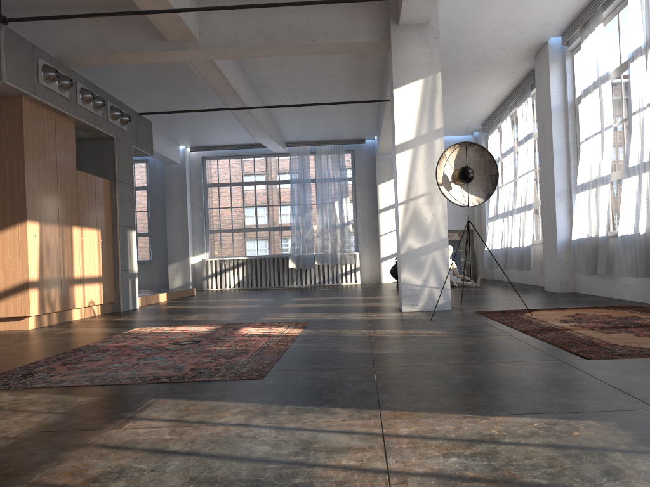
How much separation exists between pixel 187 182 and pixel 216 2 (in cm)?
907

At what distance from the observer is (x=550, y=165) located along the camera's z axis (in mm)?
8996

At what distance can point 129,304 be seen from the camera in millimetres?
8987

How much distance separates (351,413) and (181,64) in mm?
8305

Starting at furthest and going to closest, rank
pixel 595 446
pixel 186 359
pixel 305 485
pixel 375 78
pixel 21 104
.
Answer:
pixel 375 78
pixel 21 104
pixel 186 359
pixel 595 446
pixel 305 485

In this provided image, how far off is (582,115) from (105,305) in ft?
25.4

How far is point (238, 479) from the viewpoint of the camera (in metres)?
1.69

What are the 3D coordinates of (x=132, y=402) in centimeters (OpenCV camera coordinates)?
(-104, 71, 271)

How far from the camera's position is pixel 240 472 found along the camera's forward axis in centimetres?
174

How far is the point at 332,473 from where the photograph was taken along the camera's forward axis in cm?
170

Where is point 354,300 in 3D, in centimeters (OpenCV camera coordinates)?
(9, 72, 897)

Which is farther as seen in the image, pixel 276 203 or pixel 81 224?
pixel 276 203

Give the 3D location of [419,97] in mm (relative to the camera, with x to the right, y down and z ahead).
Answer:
(848, -1916, 6789)

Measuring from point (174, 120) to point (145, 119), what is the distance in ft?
8.93

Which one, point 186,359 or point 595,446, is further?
point 186,359

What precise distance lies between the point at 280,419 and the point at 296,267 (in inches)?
497

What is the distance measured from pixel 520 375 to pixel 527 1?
6.16 meters

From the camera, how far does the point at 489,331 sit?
4.69 m

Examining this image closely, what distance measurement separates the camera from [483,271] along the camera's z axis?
600 inches

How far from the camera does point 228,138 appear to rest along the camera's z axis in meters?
14.7

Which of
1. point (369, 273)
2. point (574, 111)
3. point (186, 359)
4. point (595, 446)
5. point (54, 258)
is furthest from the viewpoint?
point (369, 273)

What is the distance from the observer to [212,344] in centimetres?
458

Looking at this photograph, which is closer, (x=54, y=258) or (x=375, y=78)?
(x=54, y=258)
